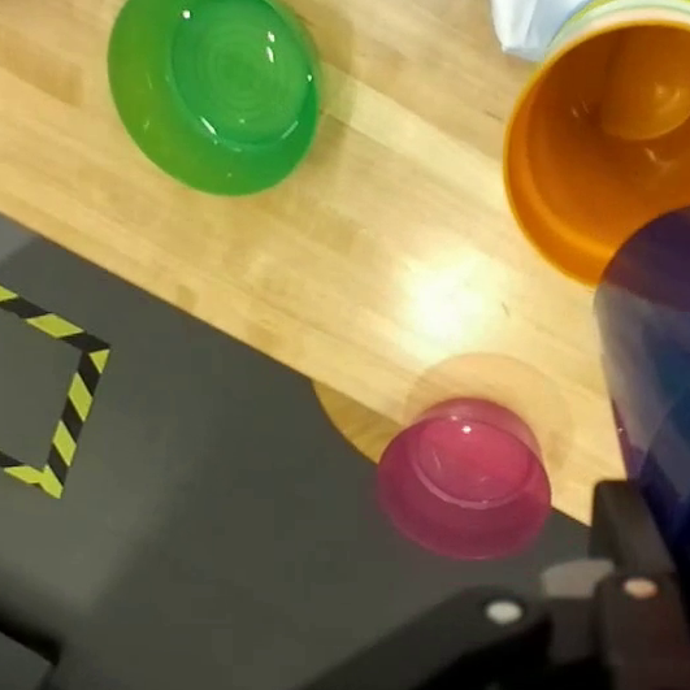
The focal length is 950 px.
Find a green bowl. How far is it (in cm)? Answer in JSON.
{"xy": [213, 65], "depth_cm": 55.5}
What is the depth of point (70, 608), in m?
2.40
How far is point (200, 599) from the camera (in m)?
2.31
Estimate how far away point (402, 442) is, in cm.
64.5
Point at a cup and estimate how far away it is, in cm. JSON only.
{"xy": [641, 130], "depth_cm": 42.8}
